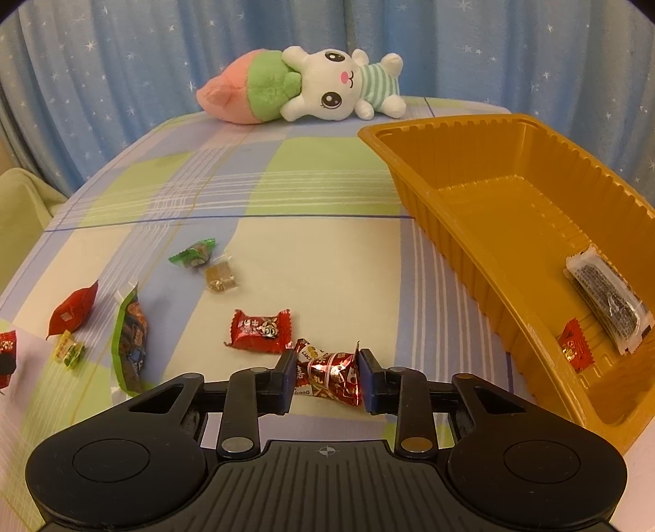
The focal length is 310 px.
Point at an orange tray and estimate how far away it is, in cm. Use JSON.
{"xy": [506, 196], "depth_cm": 25.5}
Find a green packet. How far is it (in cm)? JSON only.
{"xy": [199, 253], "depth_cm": 23.3}
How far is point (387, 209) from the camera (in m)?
0.265
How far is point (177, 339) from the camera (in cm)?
19.8
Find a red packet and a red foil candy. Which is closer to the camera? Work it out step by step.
Red packet: pixel (73, 311), depth ≈ 19.8 cm
Red foil candy: pixel (251, 333), depth ≈ 17.7 cm
Depths: 17.7 < 19.8
Closer to the camera: red foil candy
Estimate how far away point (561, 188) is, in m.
0.228
